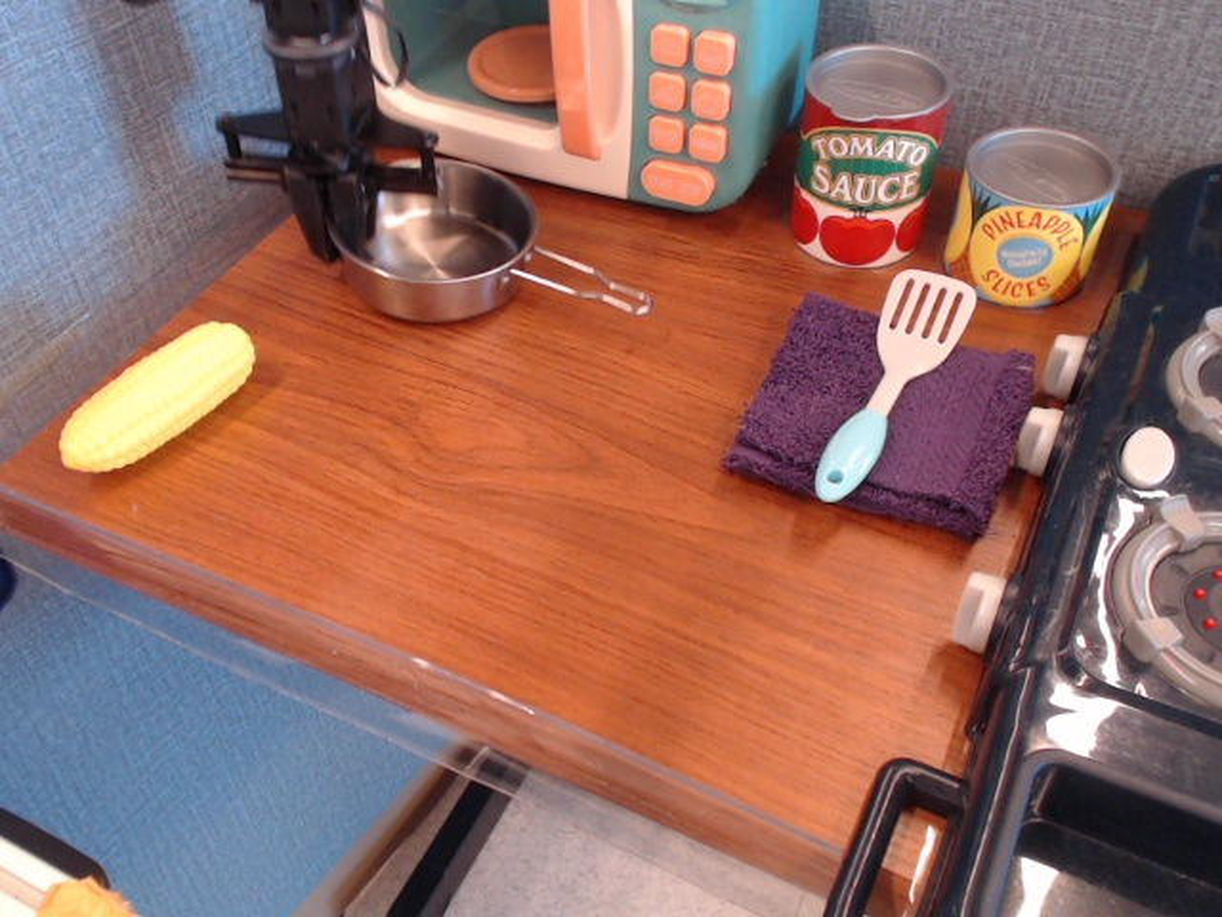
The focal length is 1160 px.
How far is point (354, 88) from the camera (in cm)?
51.8
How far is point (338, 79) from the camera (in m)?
0.499
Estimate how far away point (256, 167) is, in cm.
54.0
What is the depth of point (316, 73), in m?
0.497
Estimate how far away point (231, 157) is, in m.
0.541
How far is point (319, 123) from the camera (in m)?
0.513
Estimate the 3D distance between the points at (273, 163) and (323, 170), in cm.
2.4
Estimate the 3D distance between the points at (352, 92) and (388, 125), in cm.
2.2
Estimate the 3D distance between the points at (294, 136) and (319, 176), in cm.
2.5
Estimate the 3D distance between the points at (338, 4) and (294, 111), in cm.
5.1
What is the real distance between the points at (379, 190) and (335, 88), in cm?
5.4
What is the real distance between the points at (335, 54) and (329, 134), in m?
0.040
